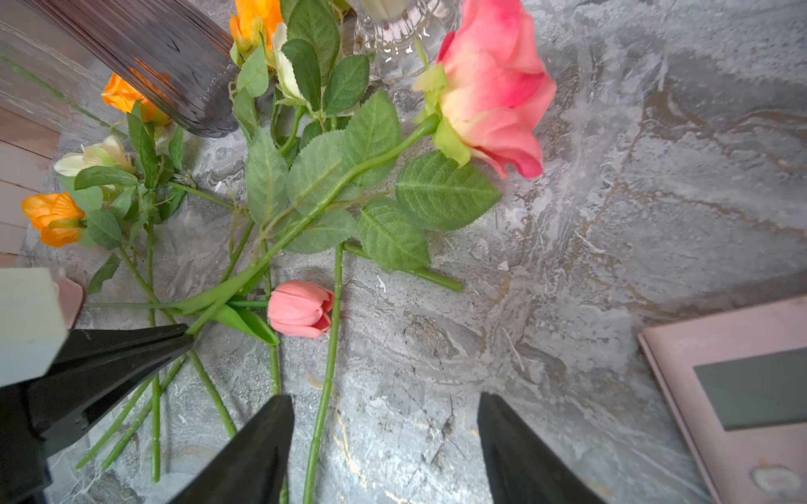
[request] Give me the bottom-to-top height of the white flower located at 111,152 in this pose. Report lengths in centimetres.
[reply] 6
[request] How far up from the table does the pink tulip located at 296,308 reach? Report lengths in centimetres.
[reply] 3
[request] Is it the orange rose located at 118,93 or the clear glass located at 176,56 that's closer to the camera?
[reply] clear glass
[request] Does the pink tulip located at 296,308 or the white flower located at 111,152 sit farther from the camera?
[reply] white flower
